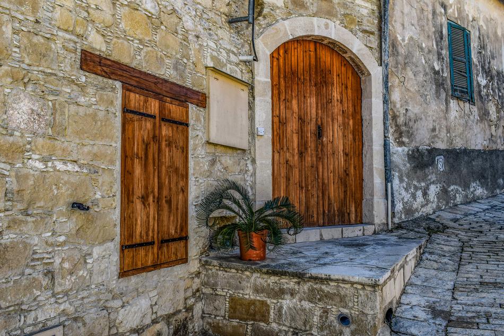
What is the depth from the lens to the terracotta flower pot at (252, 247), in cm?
430.1
